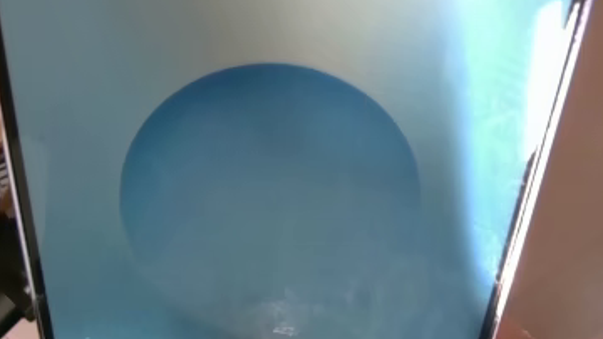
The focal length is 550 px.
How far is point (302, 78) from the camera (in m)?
0.067
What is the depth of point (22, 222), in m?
0.079
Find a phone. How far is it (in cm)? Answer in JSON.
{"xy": [283, 46], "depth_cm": 6.6}
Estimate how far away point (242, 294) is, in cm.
8.2
